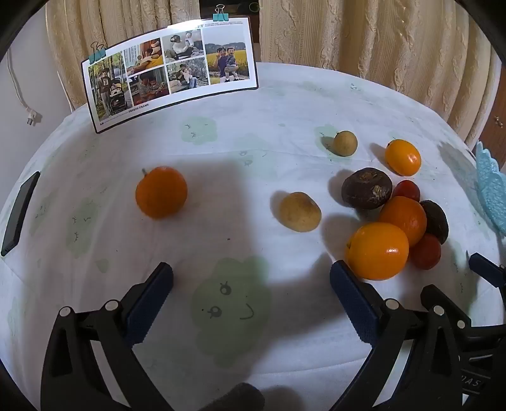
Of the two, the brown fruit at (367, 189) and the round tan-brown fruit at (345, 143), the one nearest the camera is the brown fruit.
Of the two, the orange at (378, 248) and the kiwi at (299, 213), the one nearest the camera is the orange.
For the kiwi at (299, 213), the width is 2.9 centimetres.
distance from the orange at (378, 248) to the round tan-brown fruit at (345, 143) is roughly 11.6 centimetres
